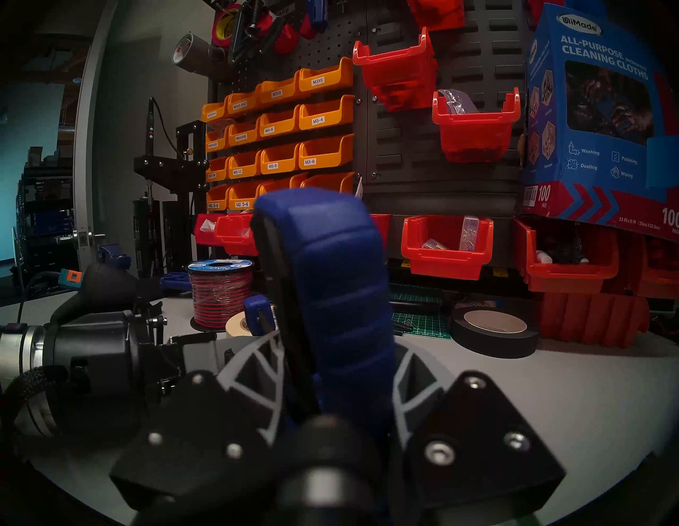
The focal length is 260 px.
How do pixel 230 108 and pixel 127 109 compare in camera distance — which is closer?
pixel 230 108

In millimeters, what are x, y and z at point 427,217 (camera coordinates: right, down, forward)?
(154, -72, 419)

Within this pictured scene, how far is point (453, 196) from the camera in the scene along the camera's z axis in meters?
0.448

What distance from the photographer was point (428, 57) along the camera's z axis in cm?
32.7

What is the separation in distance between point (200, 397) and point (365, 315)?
0.051 m

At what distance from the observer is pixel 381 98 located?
0.393 metres

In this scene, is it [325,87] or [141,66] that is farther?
[141,66]

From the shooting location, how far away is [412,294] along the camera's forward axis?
1.660ft

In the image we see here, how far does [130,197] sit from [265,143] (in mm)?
1011

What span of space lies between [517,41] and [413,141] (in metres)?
0.264

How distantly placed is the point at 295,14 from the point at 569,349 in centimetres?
85.1

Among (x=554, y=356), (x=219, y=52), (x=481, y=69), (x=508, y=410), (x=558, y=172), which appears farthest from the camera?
(x=219, y=52)

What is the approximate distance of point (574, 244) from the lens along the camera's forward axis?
26.5 centimetres

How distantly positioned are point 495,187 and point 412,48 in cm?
25.7

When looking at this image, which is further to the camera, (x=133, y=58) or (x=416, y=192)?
(x=133, y=58)

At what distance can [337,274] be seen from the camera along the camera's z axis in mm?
63

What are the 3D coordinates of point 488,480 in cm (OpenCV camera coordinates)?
(3.1, 4.4, 4.1)

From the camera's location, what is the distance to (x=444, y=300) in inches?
16.77

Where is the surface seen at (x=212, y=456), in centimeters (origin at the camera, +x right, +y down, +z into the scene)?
(-2.6, 4.1, 4.8)

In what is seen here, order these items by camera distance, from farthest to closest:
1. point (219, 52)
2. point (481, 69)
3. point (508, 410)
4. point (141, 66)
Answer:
point (141, 66)
point (219, 52)
point (481, 69)
point (508, 410)

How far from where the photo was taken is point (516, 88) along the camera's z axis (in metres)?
0.259

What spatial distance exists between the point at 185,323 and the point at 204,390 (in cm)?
35.5

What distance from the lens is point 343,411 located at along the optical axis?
0.071 meters
